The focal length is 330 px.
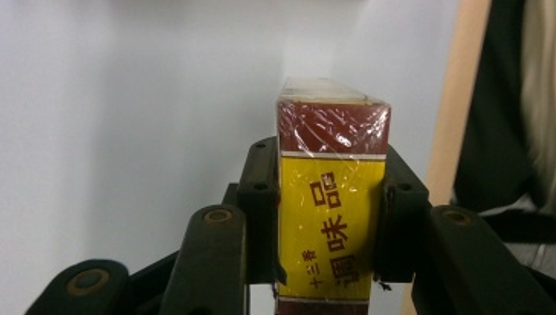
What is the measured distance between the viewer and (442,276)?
0.204 ft

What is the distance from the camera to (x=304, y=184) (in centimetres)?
8.0

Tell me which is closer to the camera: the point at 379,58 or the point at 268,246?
the point at 268,246

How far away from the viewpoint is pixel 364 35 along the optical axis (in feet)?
0.81

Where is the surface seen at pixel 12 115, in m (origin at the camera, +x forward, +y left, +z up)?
(0.253, 0.200, 0.032)

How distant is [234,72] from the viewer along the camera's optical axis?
0.823 feet

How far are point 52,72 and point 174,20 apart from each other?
0.327ft

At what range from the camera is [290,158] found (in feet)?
0.26

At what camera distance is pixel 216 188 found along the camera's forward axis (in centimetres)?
26.4

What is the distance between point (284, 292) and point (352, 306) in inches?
0.71

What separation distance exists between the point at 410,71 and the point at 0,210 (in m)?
0.34

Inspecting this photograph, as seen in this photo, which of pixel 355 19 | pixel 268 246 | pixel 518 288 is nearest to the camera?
pixel 518 288

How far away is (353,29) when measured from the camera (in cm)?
24.8

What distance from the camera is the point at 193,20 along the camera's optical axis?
0.802ft

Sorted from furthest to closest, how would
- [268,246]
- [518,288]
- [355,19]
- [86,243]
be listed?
[86,243] > [355,19] > [268,246] > [518,288]

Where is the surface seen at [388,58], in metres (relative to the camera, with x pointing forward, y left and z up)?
(0.252, -0.086, 0.076)

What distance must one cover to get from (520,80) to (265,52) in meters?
0.23

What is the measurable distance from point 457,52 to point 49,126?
0.33m

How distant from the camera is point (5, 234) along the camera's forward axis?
0.27m

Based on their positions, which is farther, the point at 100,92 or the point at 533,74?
the point at 533,74

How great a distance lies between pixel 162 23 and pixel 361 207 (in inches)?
8.83

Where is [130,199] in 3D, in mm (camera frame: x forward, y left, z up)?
(264, 116, -33)

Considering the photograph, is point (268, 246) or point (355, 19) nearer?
point (268, 246)
